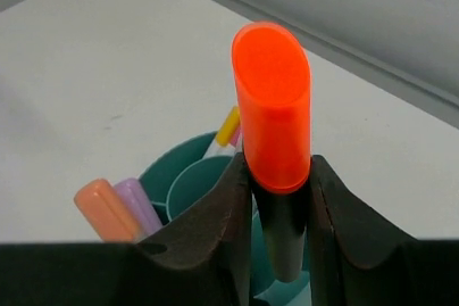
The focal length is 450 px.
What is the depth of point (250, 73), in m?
0.087
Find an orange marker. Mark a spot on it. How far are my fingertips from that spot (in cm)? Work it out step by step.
Where the fingertips would meet: pixel (280, 168), depth ~ 14.9 cm
Orange marker: pixel (97, 200), depth ~ 26.9 cm
Forward = object depth - fingertip depth = 26.9 - 14.9 = 12.0 cm
Right of the fingertips ~ -11.3 cm
Down from the fingertips ~ 3.7 cm
Total distance = sqrt(forward**2 + right**2 + down**2) = sqrt(12.0**2 + (-11.3)**2 + 3.7**2) = 16.9 cm
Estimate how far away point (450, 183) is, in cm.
40.0
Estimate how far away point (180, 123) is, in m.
0.485
